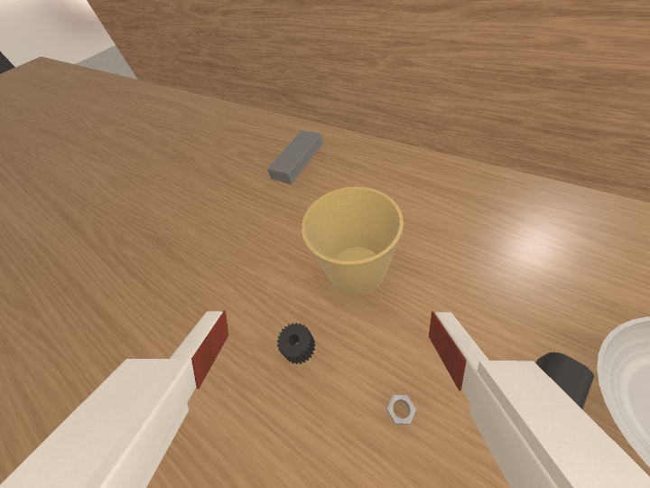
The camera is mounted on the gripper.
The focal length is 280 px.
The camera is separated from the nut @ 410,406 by 0.218 m.
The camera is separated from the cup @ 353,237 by 0.312 m.
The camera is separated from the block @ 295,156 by 0.417 m.
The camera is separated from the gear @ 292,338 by 0.259 m.
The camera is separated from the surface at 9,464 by 0.247 m.
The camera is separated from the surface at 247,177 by 0.438 m.
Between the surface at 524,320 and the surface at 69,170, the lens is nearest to the surface at 524,320.
